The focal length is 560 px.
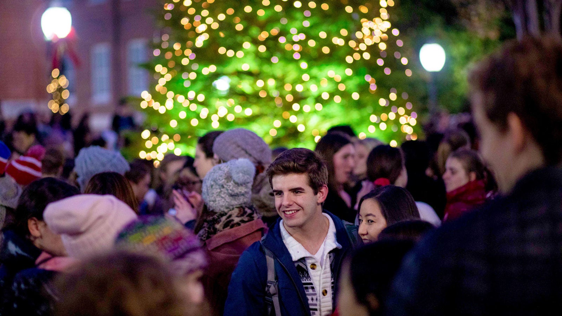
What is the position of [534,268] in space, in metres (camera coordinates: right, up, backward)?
(0.70, -0.31, -1.55)

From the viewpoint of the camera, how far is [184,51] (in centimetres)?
923

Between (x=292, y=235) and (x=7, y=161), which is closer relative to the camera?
(x=292, y=235)

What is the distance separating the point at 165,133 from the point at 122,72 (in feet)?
68.5

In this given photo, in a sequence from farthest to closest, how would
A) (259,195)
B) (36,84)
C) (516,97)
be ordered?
(36,84), (259,195), (516,97)

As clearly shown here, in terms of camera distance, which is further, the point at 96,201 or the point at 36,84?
the point at 36,84

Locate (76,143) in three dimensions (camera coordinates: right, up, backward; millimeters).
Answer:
(-4507, 329, -12375)

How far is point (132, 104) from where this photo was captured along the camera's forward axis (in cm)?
920

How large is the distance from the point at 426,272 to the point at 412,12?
68.0 feet

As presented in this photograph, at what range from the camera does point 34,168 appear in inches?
221

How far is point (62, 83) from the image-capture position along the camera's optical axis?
24359mm

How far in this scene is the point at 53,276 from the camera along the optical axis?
97.2 inches

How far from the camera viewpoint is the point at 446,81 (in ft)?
82.4

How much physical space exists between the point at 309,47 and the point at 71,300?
25.6 ft

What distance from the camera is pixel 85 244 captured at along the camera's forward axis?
7.48 feet

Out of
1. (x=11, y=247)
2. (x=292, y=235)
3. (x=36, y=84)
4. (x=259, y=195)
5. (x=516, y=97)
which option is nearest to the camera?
(x=516, y=97)

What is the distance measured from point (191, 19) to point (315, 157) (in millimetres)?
6224

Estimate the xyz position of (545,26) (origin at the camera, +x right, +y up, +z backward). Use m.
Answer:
(6.01, 2.99, -12.73)

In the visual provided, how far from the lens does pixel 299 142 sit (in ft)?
30.0

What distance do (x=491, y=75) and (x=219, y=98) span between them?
25.1 feet

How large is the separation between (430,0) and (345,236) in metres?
19.6

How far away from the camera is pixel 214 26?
912 centimetres

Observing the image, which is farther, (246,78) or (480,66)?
(246,78)
